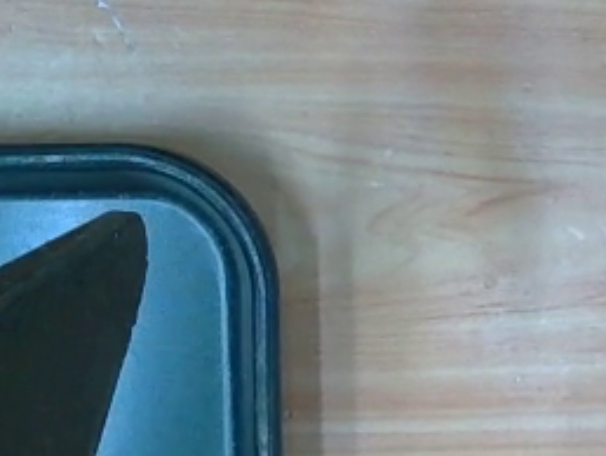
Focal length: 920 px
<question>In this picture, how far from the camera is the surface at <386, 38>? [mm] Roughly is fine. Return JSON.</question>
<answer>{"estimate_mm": 243}</answer>
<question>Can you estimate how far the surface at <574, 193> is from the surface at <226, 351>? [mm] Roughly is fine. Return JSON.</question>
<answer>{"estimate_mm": 104}</answer>
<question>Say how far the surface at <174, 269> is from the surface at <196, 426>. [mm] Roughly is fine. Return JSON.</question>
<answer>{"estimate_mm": 44}</answer>
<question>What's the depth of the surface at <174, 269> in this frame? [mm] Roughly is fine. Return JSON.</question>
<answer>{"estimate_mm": 256}</answer>
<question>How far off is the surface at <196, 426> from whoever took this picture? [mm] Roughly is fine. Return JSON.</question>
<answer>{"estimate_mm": 263}</answer>
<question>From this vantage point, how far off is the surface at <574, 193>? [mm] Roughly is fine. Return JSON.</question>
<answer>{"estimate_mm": 246}</answer>
